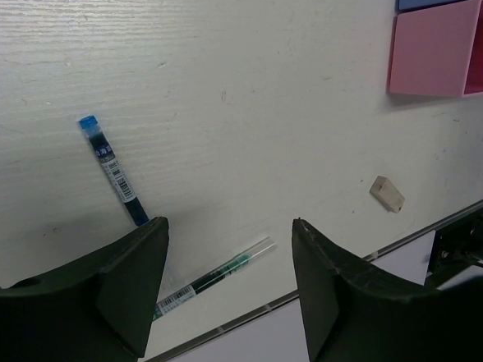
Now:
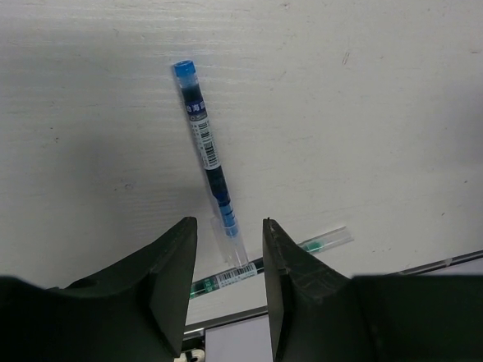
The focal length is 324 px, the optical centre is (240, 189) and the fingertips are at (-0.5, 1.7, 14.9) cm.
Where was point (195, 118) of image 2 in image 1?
[104, 160]
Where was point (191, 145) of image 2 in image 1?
[108, 185]
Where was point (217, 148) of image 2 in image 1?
[130, 183]
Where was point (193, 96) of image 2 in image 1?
[99, 142]
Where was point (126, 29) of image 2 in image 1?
[33, 98]
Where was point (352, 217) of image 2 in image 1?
[272, 227]
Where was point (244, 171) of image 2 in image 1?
[160, 200]
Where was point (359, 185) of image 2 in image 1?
[268, 197]
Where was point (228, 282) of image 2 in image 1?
[170, 307]
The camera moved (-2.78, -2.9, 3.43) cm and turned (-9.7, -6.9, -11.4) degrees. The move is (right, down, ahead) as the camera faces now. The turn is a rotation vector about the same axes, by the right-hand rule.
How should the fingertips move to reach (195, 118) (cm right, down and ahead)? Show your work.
Same point in image 1: (104, 160)
Lens distortion: small
With the camera's turn undone = (104, 160) rotated by (9.7, 6.9, 11.4) degrees = (157, 83)
Shift in x = 157 - 195 = -38 px
Pixels from centre = 157 - 240 = -83 px
Depth = (focal length * move right - pixels from centre * move ahead) / shift = (324 * (-2.78) - (-83) * 3.43) / (-38) = (-900.72 - (-284.69)) / (-38) = -616.03 / (-38) = 16.2 cm
Right of the camera = (x - centre x) * depth / focal length = (195 - 240) * 16.2 / 324 = -2.2 cm
Down from the camera = (y - centre y) * depth / focal length = (118 - 189) * 16.2 / 324 = -3.6 cm
Offset = (right, down, depth) - fingertips = (-2.2, -3.6, 16.2) - (-0.5, 1.7, 14.9) = (-1.7, -5.3, 1.3) cm
Would closing now pinch that exact spot? no
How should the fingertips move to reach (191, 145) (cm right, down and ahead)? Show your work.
Same point in image 1: (108, 185)
Lens distortion: small
With the camera's turn undone = (108, 185) rotated by (9.7, 6.9, 11.4) degrees = (158, 109)
Shift in y = 109 - 145 = -36 px
Pixels from centre = 109 - 189 = -80 px
Depth = (focal length * move down - pixels from centre * move ahead) / shift = (324 * (-2.9) - (-80) * 3.43) / (-36) = (-939.6 - (-274.4)) / (-36) = -665.2 / (-36) = 18.5 cm
Right of the camera = (x - centre x) * depth / focal length = (191 - 240) * 18.5 / 324 = -2.8 cm
Down from the camera = (y - centre y) * depth / focal length = (145 - 189) * 18.5 / 324 = -2.5 cm
Offset = (right, down, depth) - fingertips = (-2.8, -2.5, 18.5) - (-0.5, 1.7, 14.9) = (-2.3, -4.2, 3.6) cm
Would closing now pinch that exact spot? no
